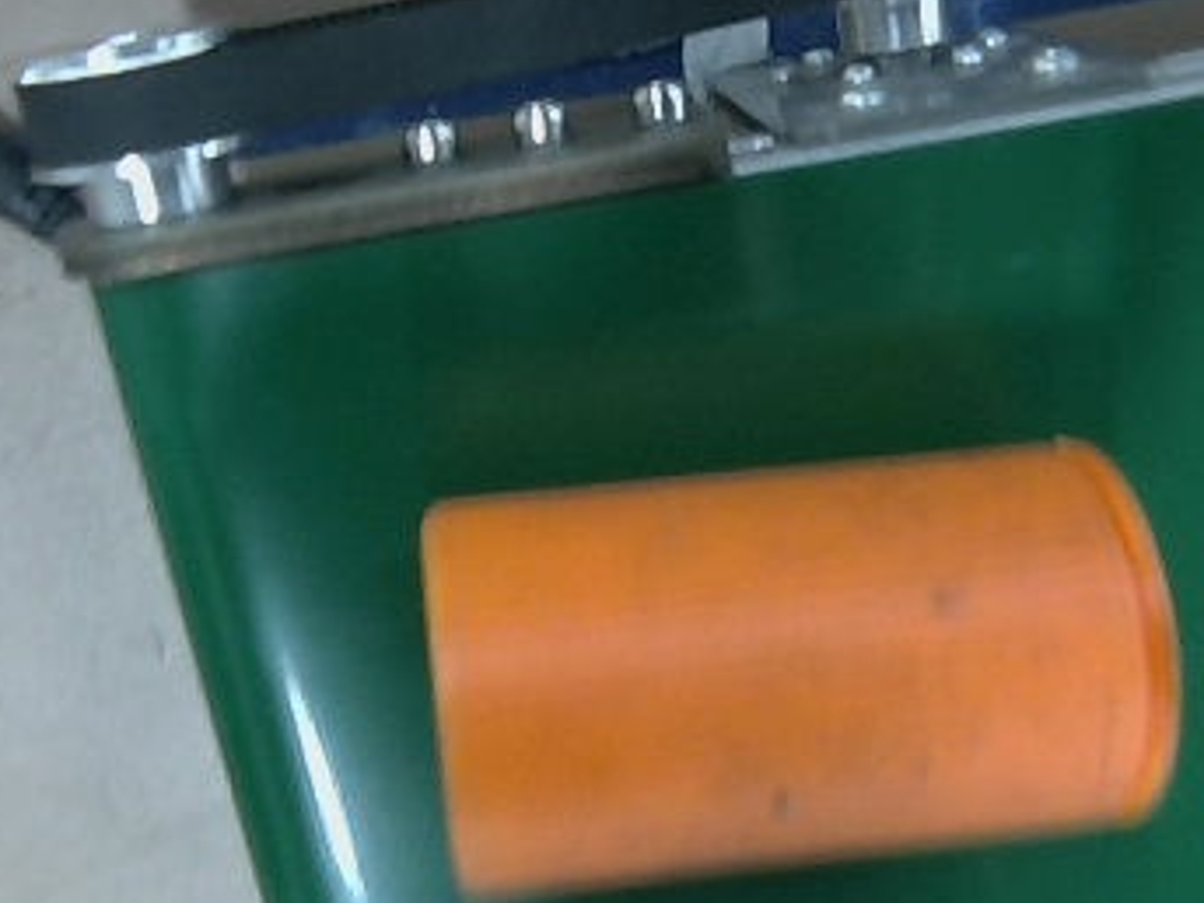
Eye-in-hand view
Q: What's the orange cylinder at (726, 673)'s width?
A: About 5.2 centimeters
Q: How far away from the viewer does the orange cylinder at (726, 673) sit?
A: About 20.2 centimeters
Q: How long is the orange cylinder at (726, 673), as best you can tell?
A: About 9.4 centimeters
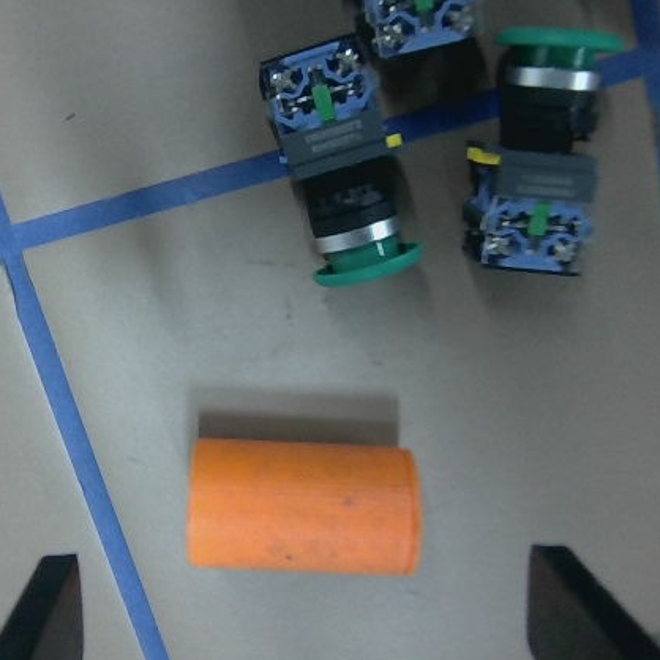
Q: How far away from the viewer does the orange cylinder at (322, 507) sit?
A: About 25.0 centimeters
